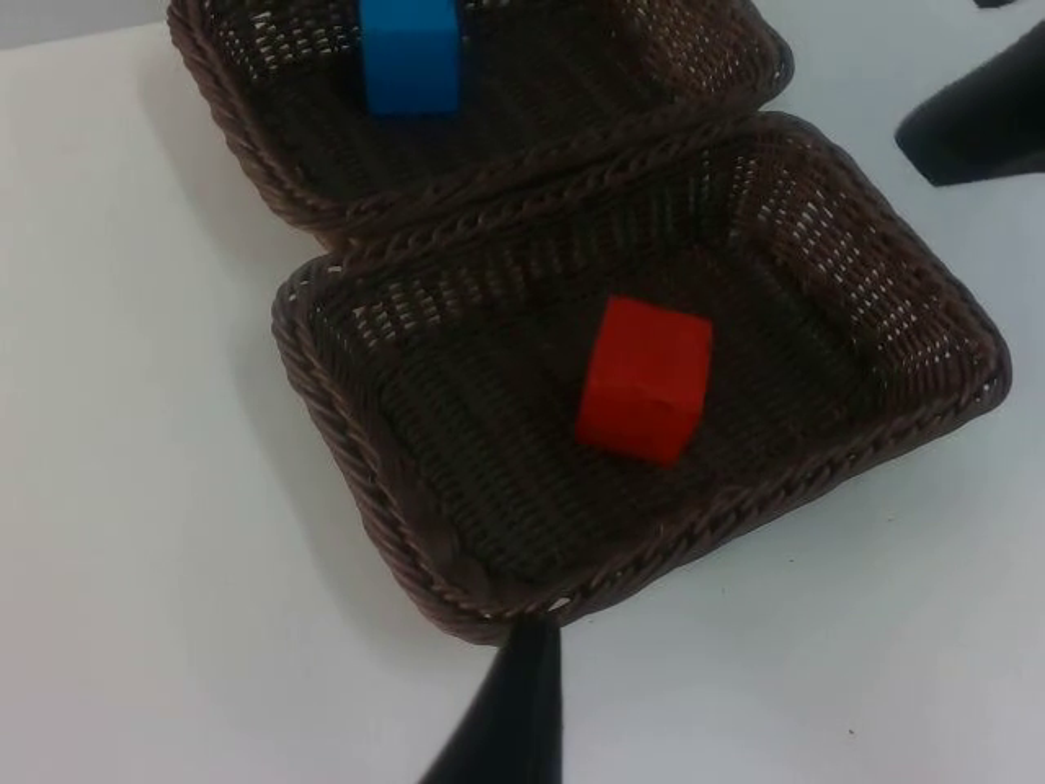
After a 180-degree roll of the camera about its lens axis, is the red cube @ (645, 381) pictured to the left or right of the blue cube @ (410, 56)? Left.
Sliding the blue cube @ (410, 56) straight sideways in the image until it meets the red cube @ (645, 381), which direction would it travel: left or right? Right.
